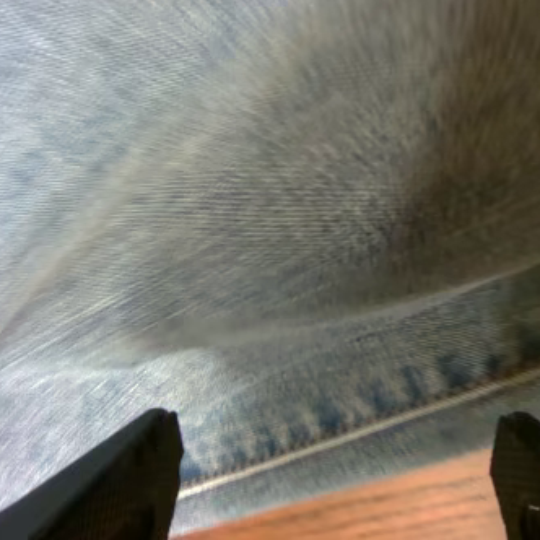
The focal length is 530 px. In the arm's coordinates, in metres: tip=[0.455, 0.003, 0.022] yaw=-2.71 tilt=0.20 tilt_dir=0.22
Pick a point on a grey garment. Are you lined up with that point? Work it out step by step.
Grey garment: at (259, 192)
Going straight down, the gripper lands at: (358, 355)
Error right in the picture ≈ -0.022 m
Error up in the picture ≈ 0.036 m
Picture right, in the arm's axes = (cos(yaw), sin(yaw)) = (cos(-2.71), sin(-2.71)) = (-0.908, -0.418)
Picture up, in the arm's axes = (-sin(yaw), cos(yaw)) = (0.418, -0.908)
Move = error right × picture right + error up × picture up = -0.022 × (-0.908, -0.418) + 0.036 × (0.418, -0.908) = (0.035, -0.023) m
Goal = tip + move = (0.455, 0.003) + (0.035, -0.023) = (0.490, -0.020) m
Distance to move = √(0.035² + (-0.023)²) = 0.042 m
Lined up (within 0.02 m)? 0.042 ≥ 0.02, so no
